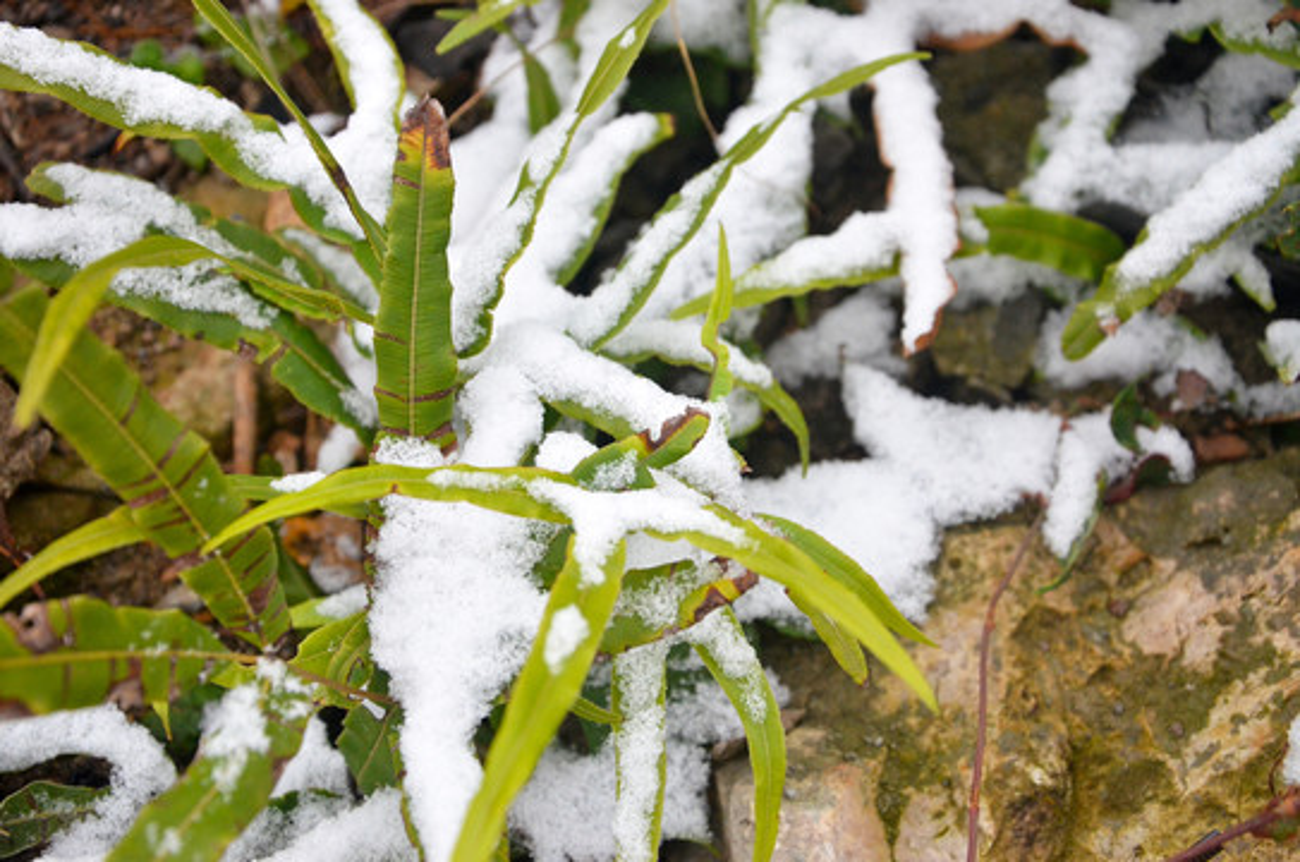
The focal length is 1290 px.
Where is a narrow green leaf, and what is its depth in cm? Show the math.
Location: (408, 484)
Opposite edges: (207, 547), (570, 480)
Size in pixels = sqrt((570 - 207)**2 + (547 - 480)**2) = 369 px
Physical size ~ 16.0 cm
Depth = focal length * physical size / size in pixels = 1290 * 16.0 / 369 = 55.9 cm
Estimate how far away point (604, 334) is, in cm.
71.2
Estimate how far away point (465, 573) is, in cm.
61.6
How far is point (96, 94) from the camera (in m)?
0.644
